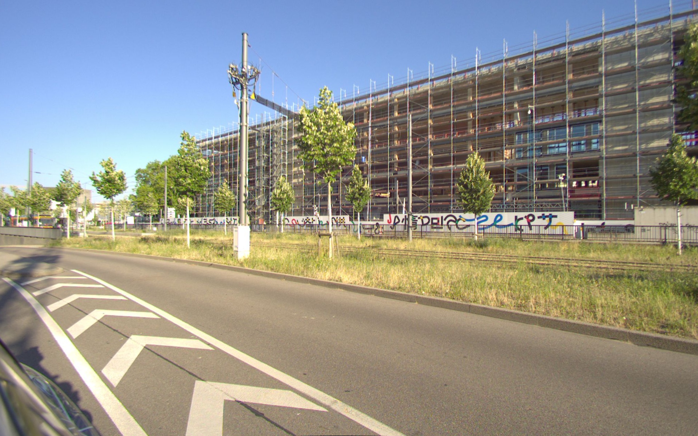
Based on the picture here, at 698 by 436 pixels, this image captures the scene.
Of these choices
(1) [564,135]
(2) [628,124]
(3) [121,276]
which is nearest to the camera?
(3) [121,276]

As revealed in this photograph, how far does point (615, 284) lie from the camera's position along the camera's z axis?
8.15 m

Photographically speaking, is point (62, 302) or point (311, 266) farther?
point (311, 266)

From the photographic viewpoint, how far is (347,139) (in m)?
12.1

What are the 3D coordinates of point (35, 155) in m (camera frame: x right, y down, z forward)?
(-35.16, -6.79, 41.39)

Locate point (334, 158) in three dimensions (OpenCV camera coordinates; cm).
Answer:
(-31, -189, 1203)

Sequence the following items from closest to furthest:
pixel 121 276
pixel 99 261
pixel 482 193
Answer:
pixel 121 276 → pixel 99 261 → pixel 482 193

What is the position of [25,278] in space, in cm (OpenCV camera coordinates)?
(-902, 171, 1029)

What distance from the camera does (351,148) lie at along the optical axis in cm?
1220

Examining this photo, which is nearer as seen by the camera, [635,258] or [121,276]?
[121,276]

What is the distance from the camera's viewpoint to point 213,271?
1103 centimetres

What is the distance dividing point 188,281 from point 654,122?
43.1 meters

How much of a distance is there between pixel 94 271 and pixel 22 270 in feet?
6.63

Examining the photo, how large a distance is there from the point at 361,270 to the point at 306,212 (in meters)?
53.7

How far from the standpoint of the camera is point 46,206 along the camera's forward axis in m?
37.6

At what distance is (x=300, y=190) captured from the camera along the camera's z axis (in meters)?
64.4

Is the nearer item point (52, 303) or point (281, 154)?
point (52, 303)

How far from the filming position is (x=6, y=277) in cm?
1040

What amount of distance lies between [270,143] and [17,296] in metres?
59.7

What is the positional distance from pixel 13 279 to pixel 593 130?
143 ft

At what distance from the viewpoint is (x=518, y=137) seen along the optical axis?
40.2 meters

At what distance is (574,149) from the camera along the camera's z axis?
36846mm

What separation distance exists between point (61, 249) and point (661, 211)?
44.9 meters
